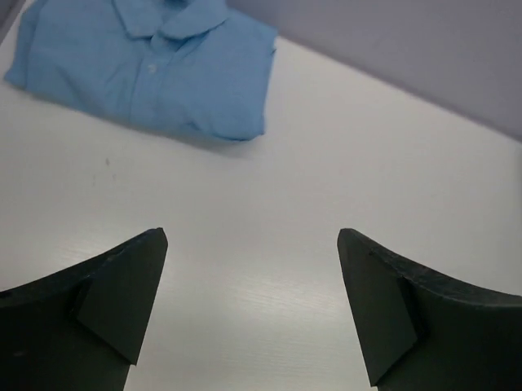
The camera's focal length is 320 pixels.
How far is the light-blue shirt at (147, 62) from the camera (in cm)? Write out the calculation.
Actual span ≈ 29.1 cm
Opposite edges: (16, 52), (269, 73)
Span in the image = √((269 - 16)² + (73 - 52)²) = 254 px
Depth = focal length · actual span / span in the image = 320 · 29.1 / 254 = 36.7 cm
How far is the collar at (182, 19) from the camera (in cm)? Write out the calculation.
Actual span ≈ 12.8 cm
Opposite edges: (121, 19), (225, 19)
Span in the image = 225 - 121 = 104 px
Depth = focal length · actual span / span in the image = 320 · 12.8 / 104 = 39.4 cm
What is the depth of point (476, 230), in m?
0.520
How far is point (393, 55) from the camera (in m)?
0.519
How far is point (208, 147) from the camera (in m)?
0.387
